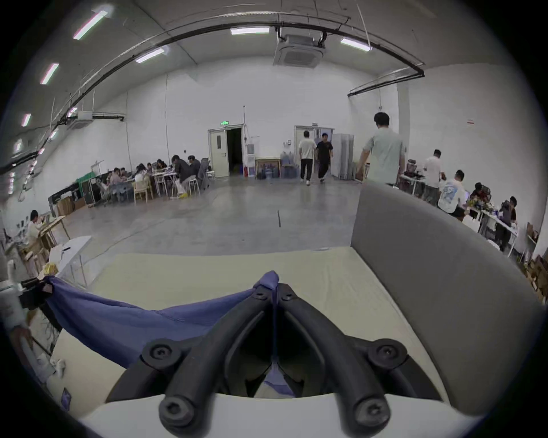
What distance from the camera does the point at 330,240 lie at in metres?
2.12

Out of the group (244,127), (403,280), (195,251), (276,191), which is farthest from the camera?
(244,127)

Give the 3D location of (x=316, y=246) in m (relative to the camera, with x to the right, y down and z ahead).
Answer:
(0.549, 0.344, 2.019)

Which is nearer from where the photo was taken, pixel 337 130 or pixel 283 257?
pixel 283 257

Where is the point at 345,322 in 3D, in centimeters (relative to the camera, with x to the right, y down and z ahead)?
(31.7, 45.7, 57.8)

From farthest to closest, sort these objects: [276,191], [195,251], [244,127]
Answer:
[244,127], [276,191], [195,251]

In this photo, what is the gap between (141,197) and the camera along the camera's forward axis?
166.32 inches

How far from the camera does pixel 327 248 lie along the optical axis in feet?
3.63

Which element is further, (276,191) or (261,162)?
(261,162)

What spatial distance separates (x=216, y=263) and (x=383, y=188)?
3.559 feet

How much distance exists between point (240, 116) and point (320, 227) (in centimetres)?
573.7

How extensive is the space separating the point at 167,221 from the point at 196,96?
5.70m

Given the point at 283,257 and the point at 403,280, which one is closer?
the point at 403,280

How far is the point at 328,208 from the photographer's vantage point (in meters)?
3.26

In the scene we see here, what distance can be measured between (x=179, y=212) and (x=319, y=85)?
717.0 centimetres

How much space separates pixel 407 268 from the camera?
0.56 m

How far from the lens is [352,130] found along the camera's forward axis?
6.15 meters

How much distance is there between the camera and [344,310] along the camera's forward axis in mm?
640

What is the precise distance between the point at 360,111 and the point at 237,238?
779.0cm

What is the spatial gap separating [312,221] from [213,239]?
1.61 metres

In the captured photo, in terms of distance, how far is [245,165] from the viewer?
21.082 feet

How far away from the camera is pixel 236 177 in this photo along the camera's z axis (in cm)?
656.5

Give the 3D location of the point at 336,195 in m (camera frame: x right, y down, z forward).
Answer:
(1.695, -0.654, 4.194)
